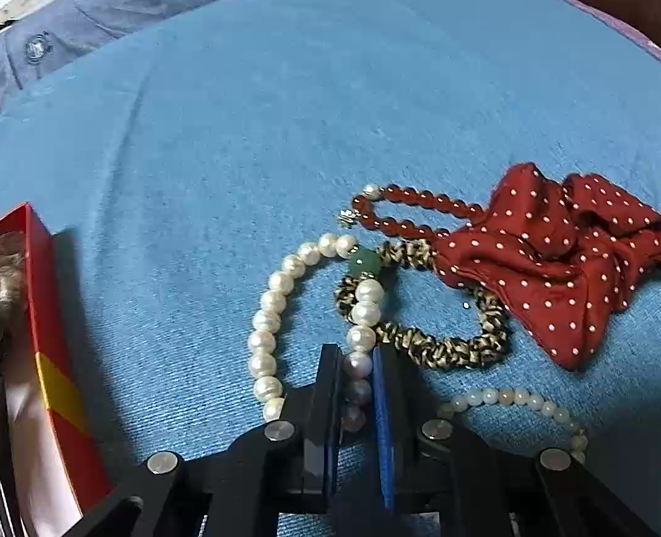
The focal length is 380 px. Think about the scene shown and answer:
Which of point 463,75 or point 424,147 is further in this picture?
point 463,75

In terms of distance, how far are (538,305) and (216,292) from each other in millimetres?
122

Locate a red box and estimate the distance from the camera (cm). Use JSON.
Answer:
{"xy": [46, 338], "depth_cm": 12.3}

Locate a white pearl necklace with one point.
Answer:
[265,331]

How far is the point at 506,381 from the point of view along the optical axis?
0.12m

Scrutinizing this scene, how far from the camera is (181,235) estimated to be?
0.18 metres

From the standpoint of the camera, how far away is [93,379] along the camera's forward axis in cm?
13.5

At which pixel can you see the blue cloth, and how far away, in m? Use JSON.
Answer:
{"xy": [298, 103], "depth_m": 0.233}

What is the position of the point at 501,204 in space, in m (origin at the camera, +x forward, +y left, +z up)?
(0.122, -0.059, 0.022)

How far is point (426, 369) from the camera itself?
0.408 ft

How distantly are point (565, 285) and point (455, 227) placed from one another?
0.06 meters

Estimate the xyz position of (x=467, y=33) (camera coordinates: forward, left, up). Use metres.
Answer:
(0.289, -0.124, 0.219)

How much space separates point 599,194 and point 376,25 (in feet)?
0.93

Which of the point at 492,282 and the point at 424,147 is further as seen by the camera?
the point at 424,147

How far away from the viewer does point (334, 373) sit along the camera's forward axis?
10.3 cm

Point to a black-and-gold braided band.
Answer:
(448, 345)

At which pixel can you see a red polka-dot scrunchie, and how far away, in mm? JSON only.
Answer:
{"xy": [554, 251], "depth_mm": 109}

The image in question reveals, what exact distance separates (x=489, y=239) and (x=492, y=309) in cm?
2.9

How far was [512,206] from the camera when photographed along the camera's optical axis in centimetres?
11.8

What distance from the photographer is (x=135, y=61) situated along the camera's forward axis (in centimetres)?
34.5

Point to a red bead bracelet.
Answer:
[416,202]

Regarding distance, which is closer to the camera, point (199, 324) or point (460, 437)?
point (460, 437)

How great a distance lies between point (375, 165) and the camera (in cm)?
18.9
